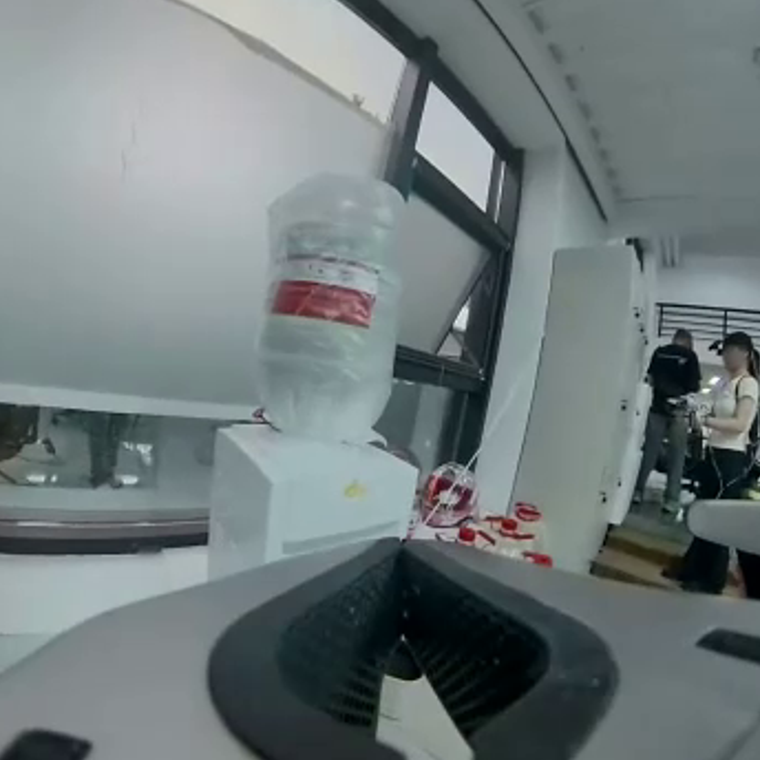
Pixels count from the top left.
the bottle at (325, 352)_width ... 0.210 m.
